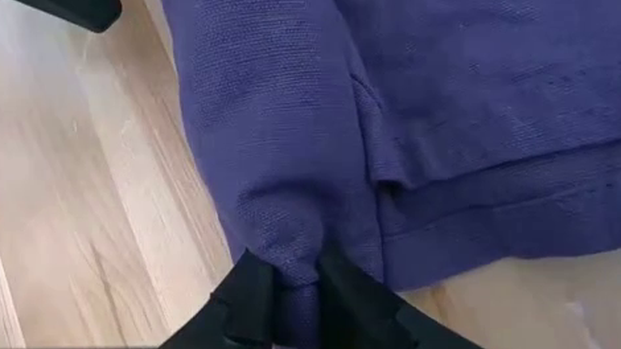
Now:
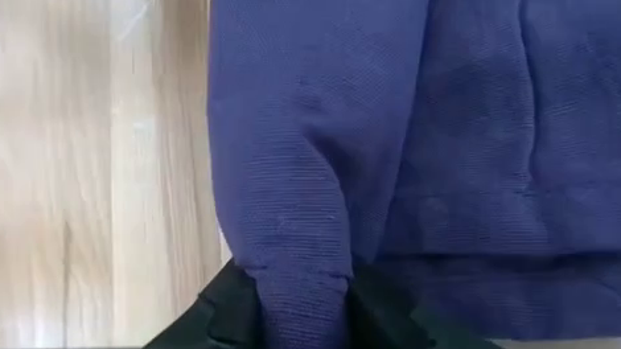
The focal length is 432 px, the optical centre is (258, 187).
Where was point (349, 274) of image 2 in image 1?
on the gripper
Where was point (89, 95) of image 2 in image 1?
[72, 129]
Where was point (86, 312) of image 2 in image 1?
[137, 318]
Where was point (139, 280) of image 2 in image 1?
[172, 269]
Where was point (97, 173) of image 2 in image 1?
[103, 193]
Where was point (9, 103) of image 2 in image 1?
[8, 168]
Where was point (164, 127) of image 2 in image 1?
[145, 126]
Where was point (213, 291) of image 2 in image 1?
on the gripper
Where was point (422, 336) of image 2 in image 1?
on the gripper
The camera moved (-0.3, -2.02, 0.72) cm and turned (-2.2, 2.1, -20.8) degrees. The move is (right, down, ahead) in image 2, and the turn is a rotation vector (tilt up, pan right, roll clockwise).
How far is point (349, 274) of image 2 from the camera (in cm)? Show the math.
Match in image 1: it moves with the camera, so can't triangulate
Depth: about 8.6 cm
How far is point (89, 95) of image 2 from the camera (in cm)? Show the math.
Match in image 1: (72, 129)
Lens distortion: small
Corrected for the turn = (72, 129) rotated by (2.2, -2.1, 20.8) degrees = (88, 44)
Disparity in y = 44 - 95 = -51 px
Pixels from centre = 44 - 187 = -143 px
Depth = (focal length * move down - pixels from centre * move ahead) / disparity = (432 * (-2.02) - (-143) * 0.72) / (-51) = (-872.64 - (-102.96)) / (-51) = -769.68 / (-51) = 15.1 cm
